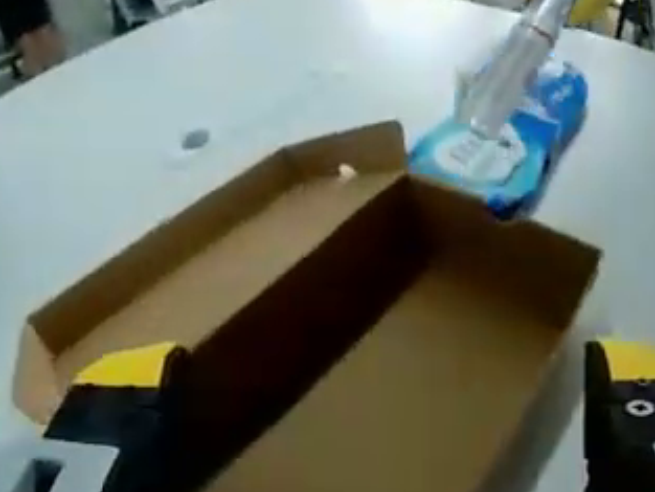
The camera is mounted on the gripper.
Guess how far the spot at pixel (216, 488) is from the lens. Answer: about 25.3 cm
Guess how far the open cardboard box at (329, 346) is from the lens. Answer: about 31.7 cm
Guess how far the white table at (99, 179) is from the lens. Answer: about 49.8 cm
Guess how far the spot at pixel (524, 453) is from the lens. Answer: about 24.6 cm
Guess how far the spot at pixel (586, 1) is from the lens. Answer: about 21.4 cm
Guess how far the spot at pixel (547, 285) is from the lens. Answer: about 28.5 cm
